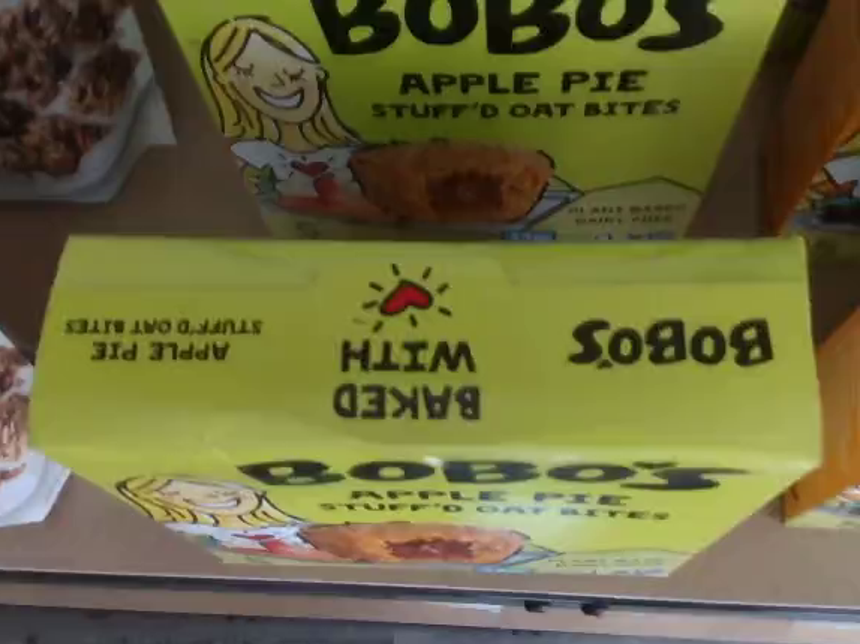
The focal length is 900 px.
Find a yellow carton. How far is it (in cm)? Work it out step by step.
Pixel: (486, 408)
Opposite edges: (33, 403), (817, 407)
Span in pixels = √((817 − 33)² + (407 − 403)²) = 784 px
Actual span ≈ 15.2 cm
Distance from the camera = focal length × actual span ÷ span in pixels = 900 × 15.2 ÷ 784 = 17.4 cm
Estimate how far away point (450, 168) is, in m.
0.291
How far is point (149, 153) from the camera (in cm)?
37.9
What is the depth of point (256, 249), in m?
0.190
